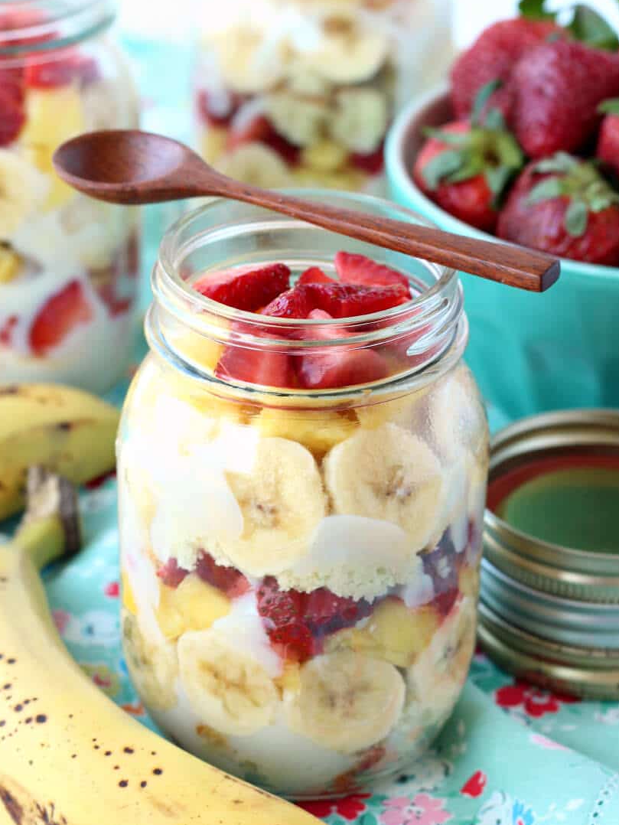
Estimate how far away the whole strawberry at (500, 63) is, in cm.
68.6
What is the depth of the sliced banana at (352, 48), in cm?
73.2
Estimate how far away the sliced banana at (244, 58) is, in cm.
74.0
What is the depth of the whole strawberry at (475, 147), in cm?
66.6
